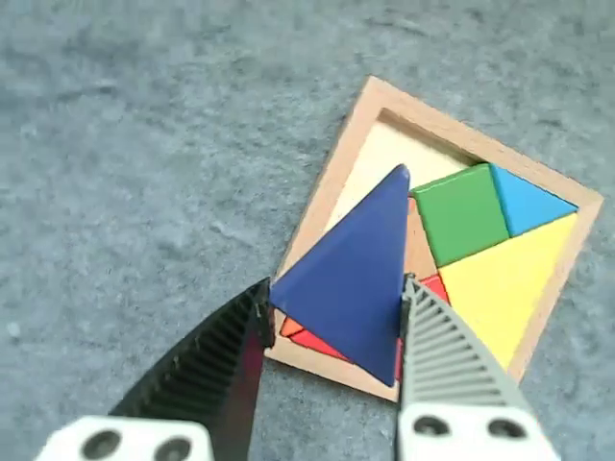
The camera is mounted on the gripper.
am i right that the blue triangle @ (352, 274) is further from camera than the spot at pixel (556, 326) no
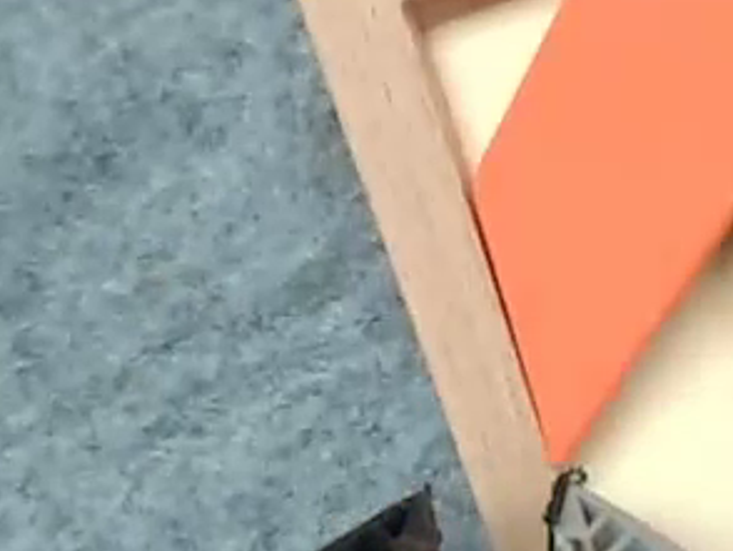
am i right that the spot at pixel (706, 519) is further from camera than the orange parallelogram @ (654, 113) yes
